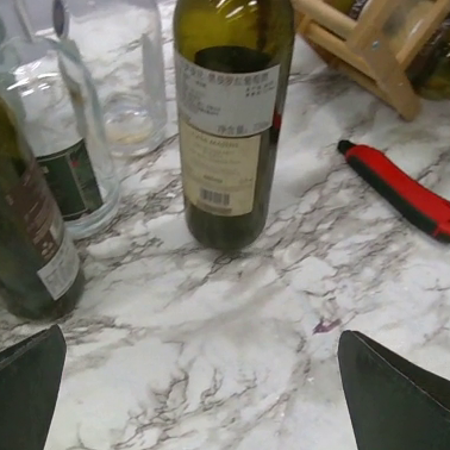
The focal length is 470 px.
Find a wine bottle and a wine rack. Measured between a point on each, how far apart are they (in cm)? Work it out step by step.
Wine bottle: at (235, 37), depth ≈ 25.2 cm
Wine rack: at (351, 44), depth ≈ 34.1 cm
Difference across the image ≈ 9.8 cm
Depth difference = 34.1 - 25.2 = 8.9 cm
Total distance = √(difference across the image² + depth difference²) = √(9.8² + 8.9²) = 13.2 cm
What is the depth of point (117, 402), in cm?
36.6
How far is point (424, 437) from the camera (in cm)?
8.9
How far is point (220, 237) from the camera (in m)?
0.395
